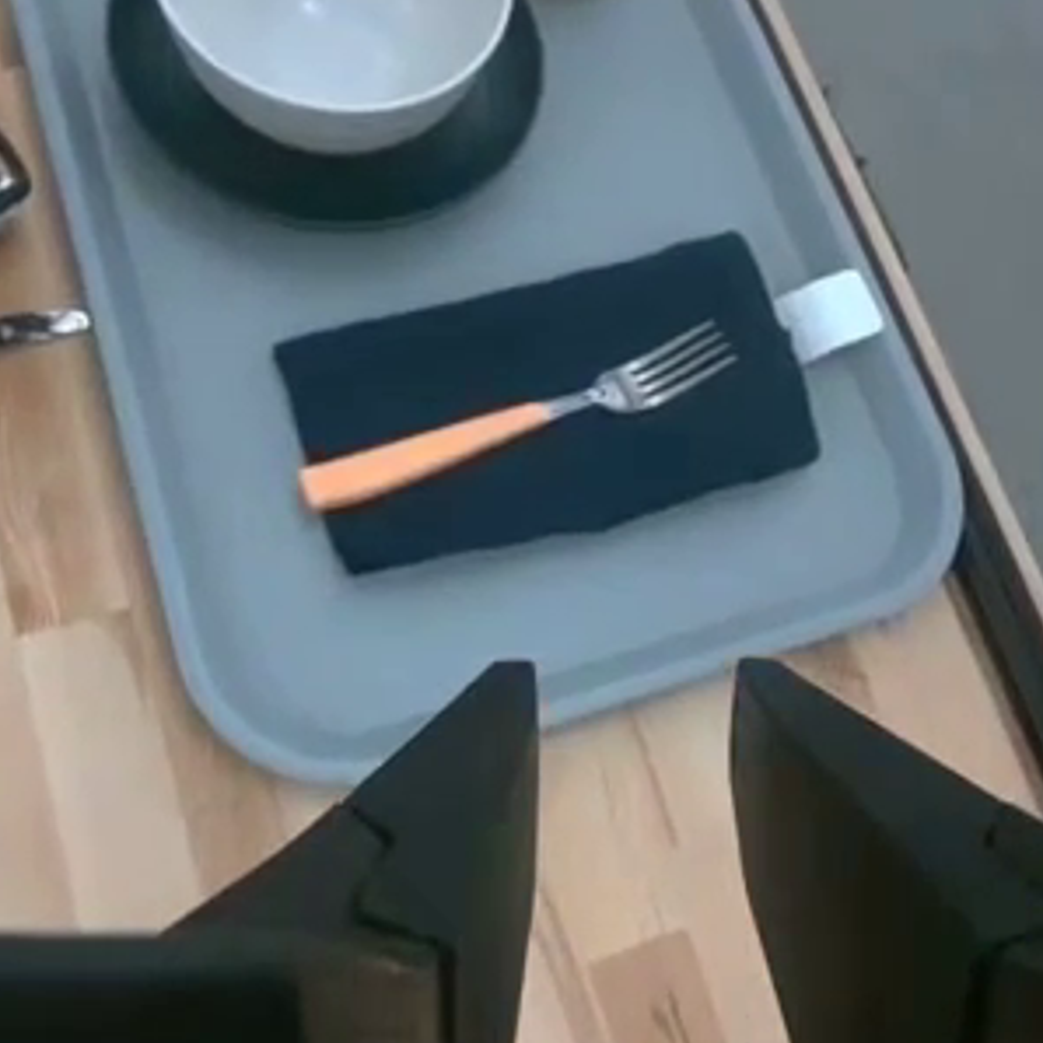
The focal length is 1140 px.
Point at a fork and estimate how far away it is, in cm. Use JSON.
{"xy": [649, 379], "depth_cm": 52.3}
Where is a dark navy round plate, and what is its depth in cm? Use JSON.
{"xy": [376, 187], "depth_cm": 49.6}
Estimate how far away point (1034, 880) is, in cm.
6.4
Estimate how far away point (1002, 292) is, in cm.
169.7
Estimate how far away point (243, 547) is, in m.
0.466
